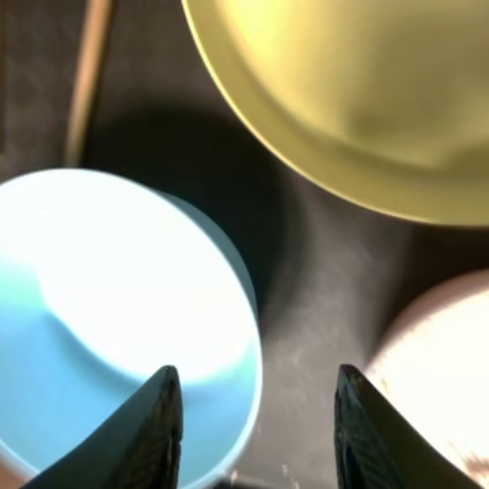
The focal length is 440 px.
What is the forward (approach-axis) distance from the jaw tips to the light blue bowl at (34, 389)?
Around 2.7 inches.
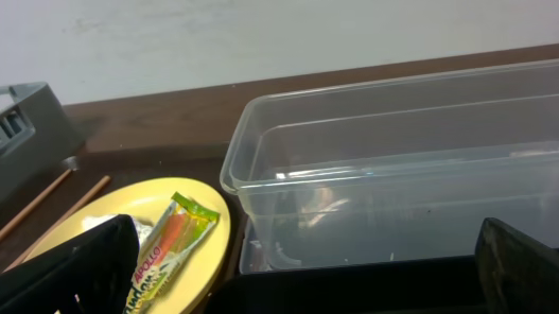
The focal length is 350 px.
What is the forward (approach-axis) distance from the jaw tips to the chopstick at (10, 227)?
Around 8.4 inches.
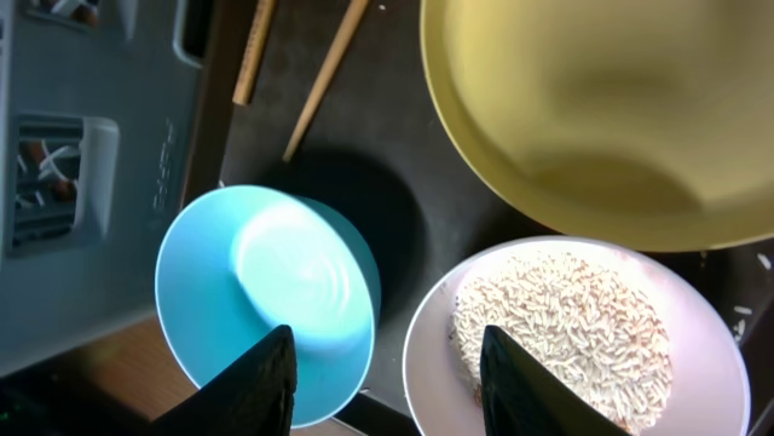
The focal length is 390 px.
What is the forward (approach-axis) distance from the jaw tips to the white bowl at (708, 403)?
Around 1.2 inches.
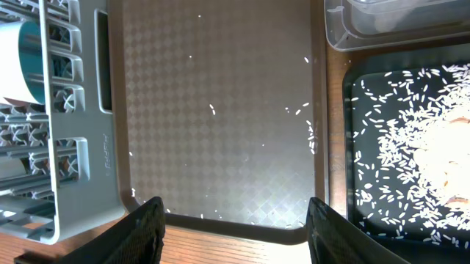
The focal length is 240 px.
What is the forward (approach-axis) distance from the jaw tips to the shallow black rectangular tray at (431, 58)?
Around 6.0 inches.
